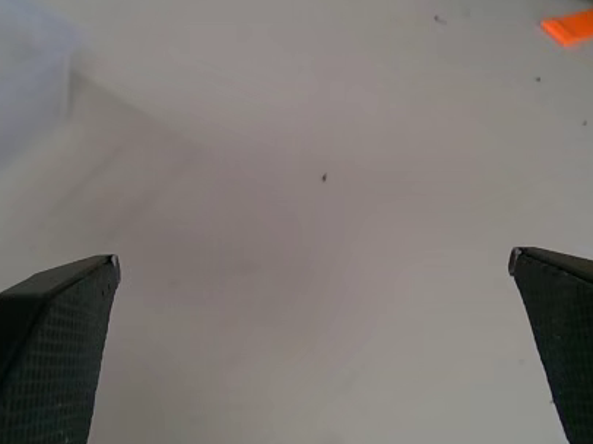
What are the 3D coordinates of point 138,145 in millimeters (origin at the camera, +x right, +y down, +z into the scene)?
(-72, -35, 262)

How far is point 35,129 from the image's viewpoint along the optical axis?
0.825 ft

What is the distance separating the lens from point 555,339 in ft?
0.302

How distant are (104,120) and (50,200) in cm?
5.1

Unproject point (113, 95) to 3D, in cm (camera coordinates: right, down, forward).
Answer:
(-8.8, -6.1, 27.4)

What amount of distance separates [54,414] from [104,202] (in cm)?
17.8

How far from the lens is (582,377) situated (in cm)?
8.4

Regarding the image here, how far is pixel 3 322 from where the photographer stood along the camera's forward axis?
2.77 inches

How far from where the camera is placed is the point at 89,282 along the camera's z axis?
0.294 ft

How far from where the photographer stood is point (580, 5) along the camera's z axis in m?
0.485

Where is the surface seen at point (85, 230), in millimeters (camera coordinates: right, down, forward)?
(-85, 3, 230)

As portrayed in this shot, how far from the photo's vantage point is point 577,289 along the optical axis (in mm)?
85

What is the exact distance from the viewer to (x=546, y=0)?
1.552ft

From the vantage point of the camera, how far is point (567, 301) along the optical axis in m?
0.088
